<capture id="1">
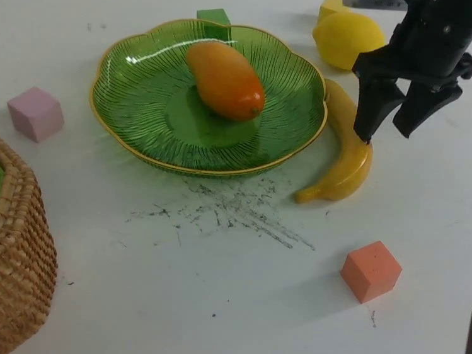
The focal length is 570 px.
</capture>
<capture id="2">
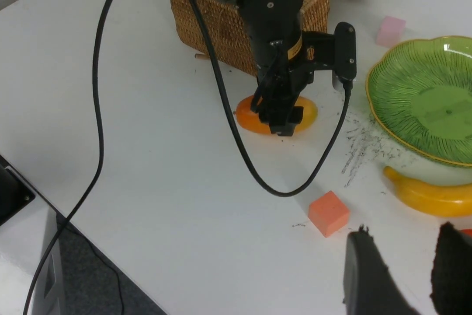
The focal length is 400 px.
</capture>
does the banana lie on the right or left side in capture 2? right
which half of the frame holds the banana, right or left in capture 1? right
